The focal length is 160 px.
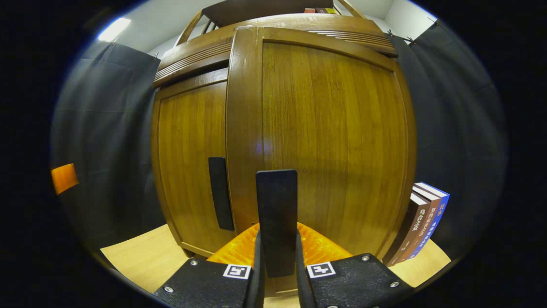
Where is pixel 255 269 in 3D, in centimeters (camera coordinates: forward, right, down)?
(7.3, -1.1, 8.5)

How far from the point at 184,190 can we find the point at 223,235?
14.6cm

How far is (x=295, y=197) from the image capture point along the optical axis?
107 millimetres

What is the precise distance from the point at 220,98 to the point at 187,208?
11.29 inches

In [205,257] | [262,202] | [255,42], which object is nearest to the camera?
[262,202]

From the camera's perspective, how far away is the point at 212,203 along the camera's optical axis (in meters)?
0.284

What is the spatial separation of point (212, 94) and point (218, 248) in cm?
41.3

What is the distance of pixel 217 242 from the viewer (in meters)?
0.306

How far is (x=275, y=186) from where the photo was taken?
0.106 metres

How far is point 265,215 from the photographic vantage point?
106 millimetres

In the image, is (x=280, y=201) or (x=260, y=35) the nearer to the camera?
(x=280, y=201)

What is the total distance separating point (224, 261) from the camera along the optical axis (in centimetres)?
7.4

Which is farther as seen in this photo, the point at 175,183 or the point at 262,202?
the point at 175,183

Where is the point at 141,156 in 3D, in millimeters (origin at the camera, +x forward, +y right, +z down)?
(674, -786, 22)

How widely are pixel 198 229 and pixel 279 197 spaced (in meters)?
0.333

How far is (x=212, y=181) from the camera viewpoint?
9.23 inches

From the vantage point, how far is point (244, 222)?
0.154 m

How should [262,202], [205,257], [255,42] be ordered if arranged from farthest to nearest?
[205,257], [255,42], [262,202]

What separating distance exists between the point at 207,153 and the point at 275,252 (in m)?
0.231

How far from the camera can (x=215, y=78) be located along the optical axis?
0.258 meters

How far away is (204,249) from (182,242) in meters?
0.089

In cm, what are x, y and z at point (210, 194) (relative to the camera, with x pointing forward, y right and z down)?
(28.1, -12.5, 9.2)
